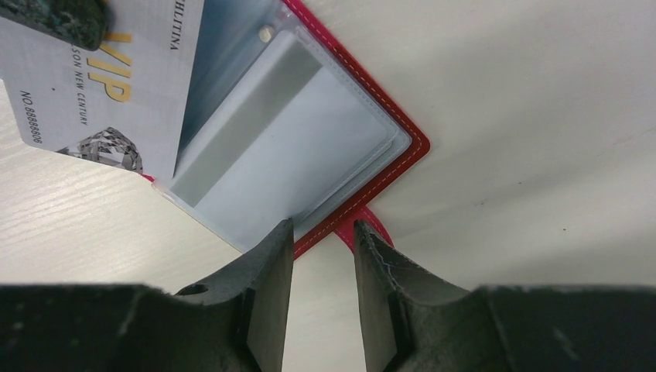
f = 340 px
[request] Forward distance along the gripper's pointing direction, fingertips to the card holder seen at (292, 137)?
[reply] 1.9 centimeters.
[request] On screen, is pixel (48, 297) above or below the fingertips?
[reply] Below.
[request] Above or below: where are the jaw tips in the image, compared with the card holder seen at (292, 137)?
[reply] Below.
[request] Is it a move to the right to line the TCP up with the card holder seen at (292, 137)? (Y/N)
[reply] N.
